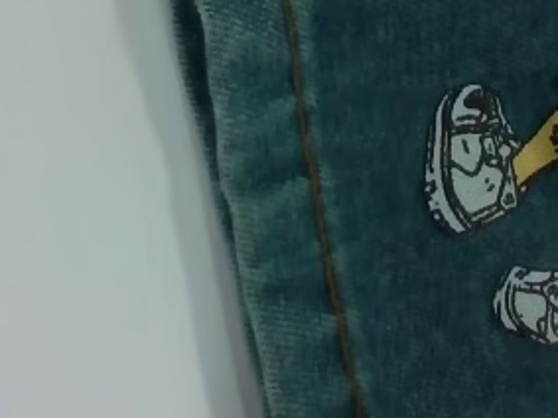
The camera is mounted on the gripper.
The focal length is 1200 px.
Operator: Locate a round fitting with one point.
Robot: I can't see the round fitting here.
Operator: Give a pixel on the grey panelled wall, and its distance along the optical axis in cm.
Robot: No grey panelled wall in view, so I can't say.
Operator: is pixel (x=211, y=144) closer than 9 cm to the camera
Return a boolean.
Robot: False
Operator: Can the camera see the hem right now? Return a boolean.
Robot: True
